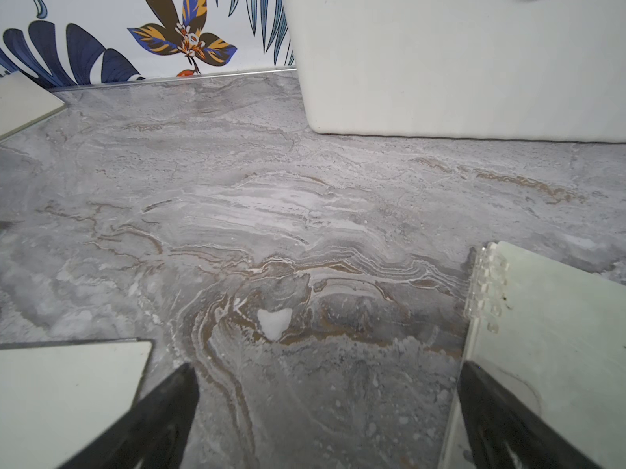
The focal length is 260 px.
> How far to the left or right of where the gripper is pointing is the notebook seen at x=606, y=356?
Best guess: 14.1 centimeters to the right.
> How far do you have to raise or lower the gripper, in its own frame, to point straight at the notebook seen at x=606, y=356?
It's 2.8 centimeters down in the gripper's frame.
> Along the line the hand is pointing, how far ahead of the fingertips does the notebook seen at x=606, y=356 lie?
The notebook seen at x=606, y=356 is 3.3 centimeters ahead.
